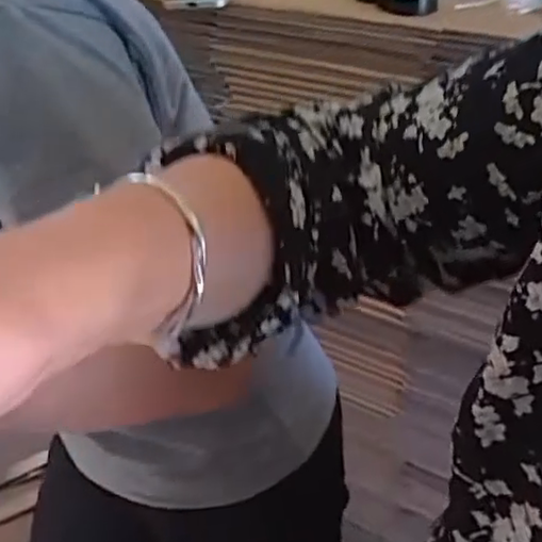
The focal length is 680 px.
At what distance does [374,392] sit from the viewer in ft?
3.308

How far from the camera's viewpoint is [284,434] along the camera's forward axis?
61.9 centimetres

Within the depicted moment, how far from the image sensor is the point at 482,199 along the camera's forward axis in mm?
299

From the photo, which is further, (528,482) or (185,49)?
(185,49)

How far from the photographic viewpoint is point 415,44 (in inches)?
27.28

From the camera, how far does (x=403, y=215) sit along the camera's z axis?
32.7cm

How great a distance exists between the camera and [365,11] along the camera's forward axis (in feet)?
2.319

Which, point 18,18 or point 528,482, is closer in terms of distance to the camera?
point 528,482

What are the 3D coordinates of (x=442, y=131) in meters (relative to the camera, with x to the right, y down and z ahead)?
(0.077, -0.063, 0.302)

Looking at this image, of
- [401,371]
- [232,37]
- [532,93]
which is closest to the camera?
[532,93]

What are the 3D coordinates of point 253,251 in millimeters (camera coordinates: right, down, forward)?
(-7, -9, 298)

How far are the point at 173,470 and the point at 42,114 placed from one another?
344 mm

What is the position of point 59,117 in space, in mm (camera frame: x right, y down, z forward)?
(-126, -91, 398)

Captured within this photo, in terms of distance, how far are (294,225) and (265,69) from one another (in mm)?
557

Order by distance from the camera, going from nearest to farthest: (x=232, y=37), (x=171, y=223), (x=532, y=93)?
1. (x=171, y=223)
2. (x=532, y=93)
3. (x=232, y=37)

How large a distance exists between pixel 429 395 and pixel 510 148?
27.99 inches

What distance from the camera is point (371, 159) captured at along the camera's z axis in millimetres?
327

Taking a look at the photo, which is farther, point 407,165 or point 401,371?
point 401,371

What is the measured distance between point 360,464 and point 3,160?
32.79 inches

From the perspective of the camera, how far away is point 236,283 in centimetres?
30.5

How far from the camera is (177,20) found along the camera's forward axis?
2.697 feet

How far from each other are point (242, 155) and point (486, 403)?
143 millimetres

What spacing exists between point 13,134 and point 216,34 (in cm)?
47.2
